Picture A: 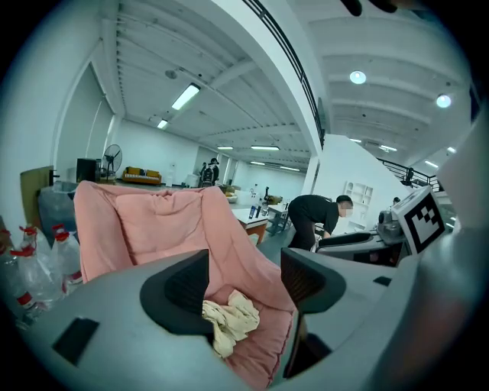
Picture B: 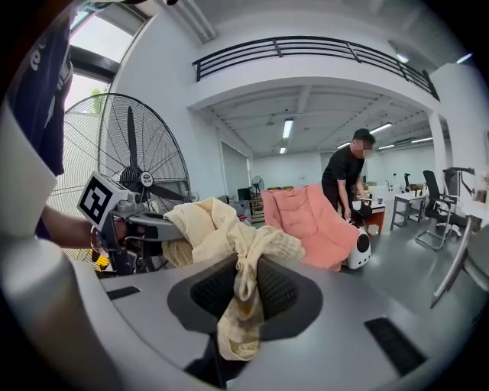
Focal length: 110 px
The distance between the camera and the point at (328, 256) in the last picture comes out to 0.65 m.
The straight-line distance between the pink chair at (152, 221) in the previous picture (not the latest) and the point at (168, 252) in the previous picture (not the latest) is 0.15 m.
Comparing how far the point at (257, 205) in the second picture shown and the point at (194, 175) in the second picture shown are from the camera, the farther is the point at (257, 205) in the second picture shown.
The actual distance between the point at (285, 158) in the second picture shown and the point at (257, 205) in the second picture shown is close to 3.16 m.
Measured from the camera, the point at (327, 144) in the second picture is 5.05 m away.
